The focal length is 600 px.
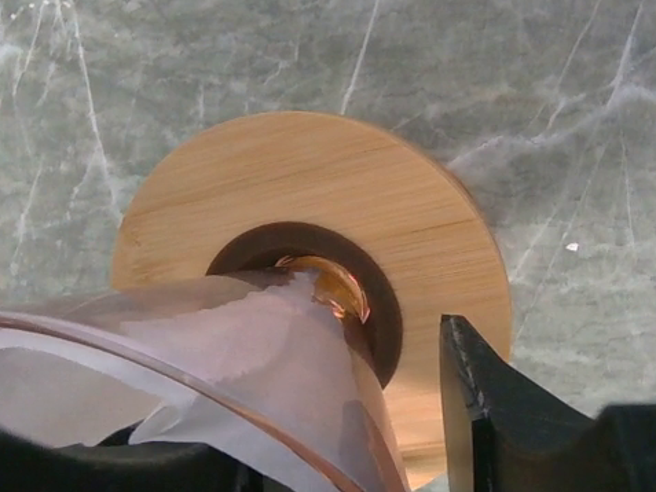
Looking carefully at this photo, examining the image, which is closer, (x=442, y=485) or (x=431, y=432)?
(x=431, y=432)

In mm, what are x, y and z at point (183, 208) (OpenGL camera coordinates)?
(-39, 10, -173)

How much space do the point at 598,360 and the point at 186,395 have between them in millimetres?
260

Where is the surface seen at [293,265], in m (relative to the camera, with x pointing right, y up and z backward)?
(-0.009, -0.006, -0.170)

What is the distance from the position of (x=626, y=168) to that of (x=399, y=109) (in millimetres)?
112

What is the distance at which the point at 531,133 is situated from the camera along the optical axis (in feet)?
0.898

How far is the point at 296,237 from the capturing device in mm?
164

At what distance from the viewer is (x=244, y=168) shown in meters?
0.164

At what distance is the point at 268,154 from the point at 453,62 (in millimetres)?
151

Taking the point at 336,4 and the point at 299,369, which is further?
the point at 336,4

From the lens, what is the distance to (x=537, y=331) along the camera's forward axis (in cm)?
29.4

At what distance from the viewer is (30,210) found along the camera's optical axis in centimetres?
36.8

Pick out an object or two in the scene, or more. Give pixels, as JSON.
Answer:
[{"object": "dripper wall", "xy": [366, 390]}]

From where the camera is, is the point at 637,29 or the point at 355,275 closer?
the point at 355,275

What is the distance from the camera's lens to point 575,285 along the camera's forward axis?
28.3 centimetres

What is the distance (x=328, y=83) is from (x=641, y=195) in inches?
6.33

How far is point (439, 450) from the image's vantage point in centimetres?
17.4

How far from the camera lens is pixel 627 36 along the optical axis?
0.251 metres
